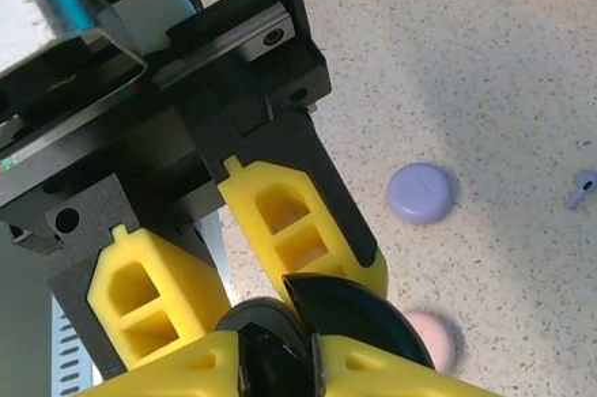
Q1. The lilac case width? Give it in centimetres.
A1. Around 5.0 cm

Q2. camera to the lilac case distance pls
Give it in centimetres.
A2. Around 40.2 cm

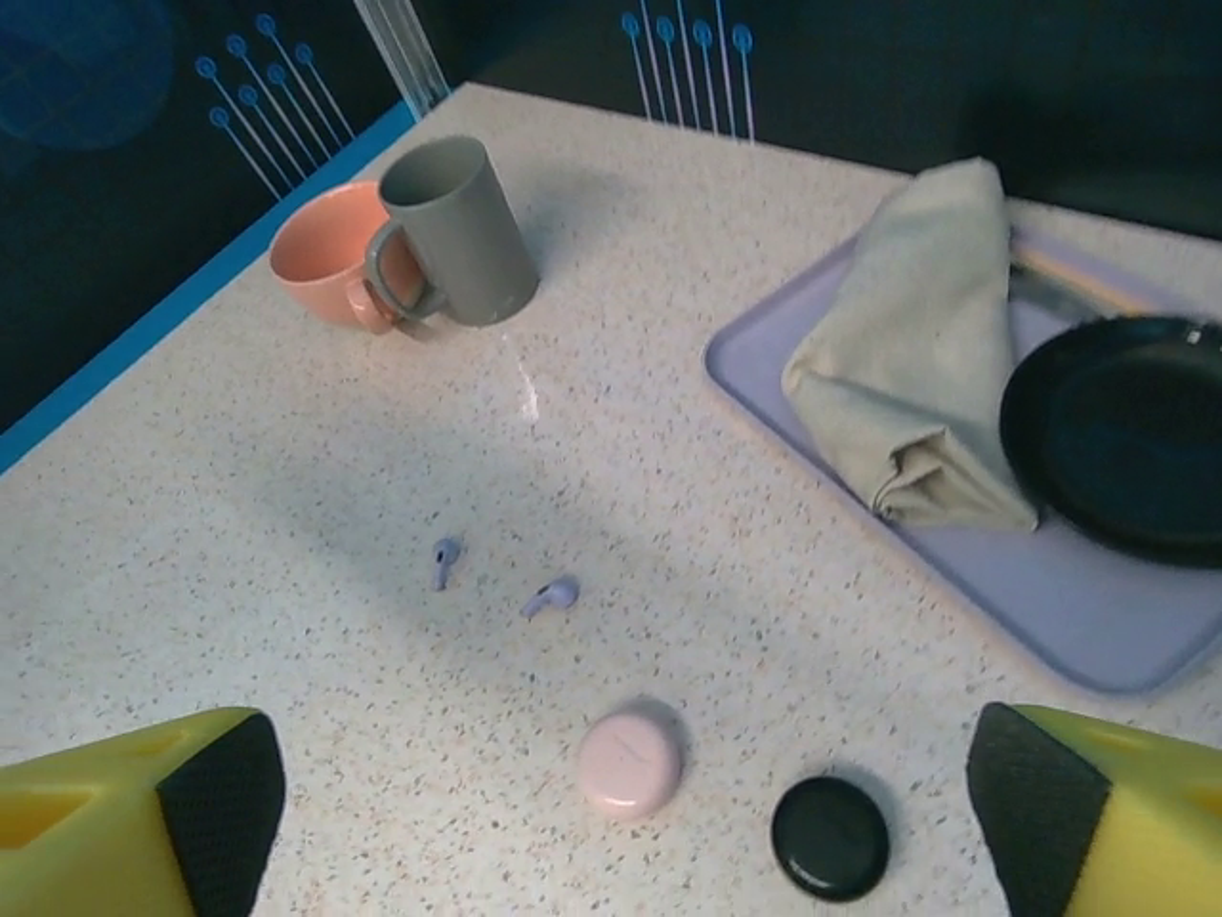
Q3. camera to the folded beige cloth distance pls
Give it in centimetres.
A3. Around 43.0 cm

